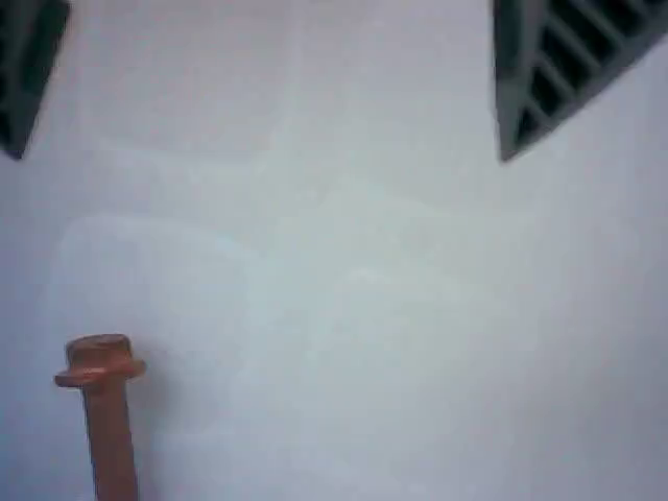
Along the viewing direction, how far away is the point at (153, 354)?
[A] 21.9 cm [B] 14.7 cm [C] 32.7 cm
A
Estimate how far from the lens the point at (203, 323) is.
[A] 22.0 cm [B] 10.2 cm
A
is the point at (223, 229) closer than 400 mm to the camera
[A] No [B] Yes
B
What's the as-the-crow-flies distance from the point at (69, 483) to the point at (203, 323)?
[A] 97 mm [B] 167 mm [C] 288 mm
A
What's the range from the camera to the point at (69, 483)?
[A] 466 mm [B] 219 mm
B
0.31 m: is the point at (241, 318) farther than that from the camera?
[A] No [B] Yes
A
